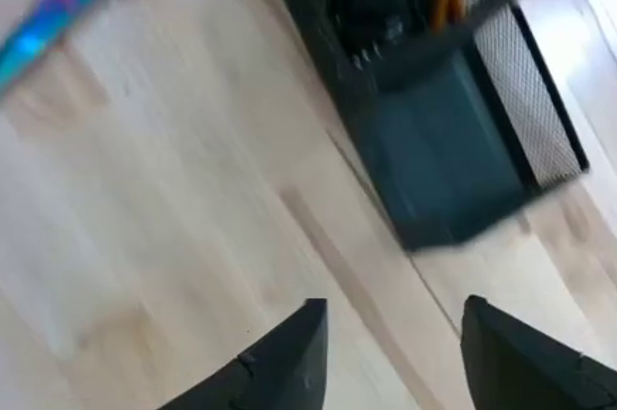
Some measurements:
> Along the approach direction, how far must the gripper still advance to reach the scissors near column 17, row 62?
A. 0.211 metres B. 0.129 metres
B
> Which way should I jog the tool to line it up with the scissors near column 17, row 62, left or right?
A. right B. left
B
